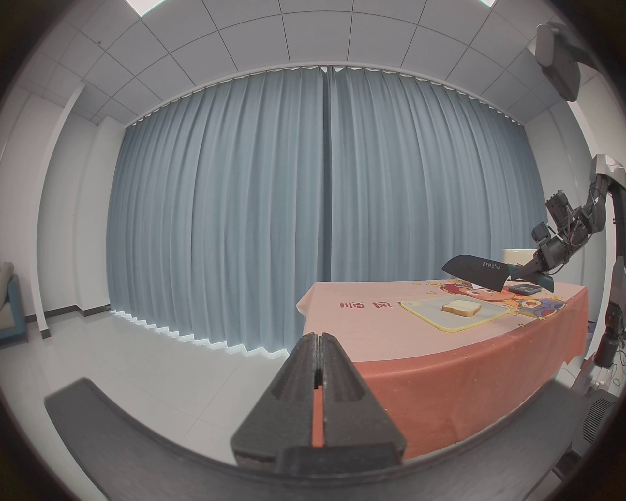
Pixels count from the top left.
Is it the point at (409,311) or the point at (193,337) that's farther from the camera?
the point at (193,337)
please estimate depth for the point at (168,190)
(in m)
approximately 1.34m
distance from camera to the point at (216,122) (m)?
approximately 1.32m
